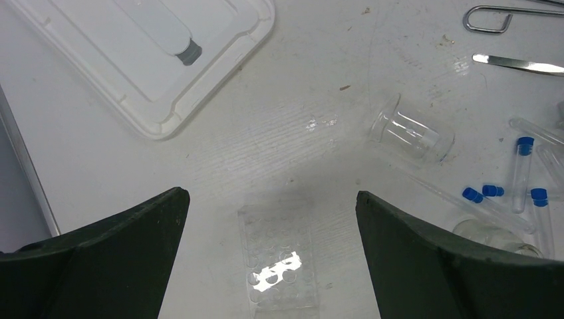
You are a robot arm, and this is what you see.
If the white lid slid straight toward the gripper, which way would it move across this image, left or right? Right.
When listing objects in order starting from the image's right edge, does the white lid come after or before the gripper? After.
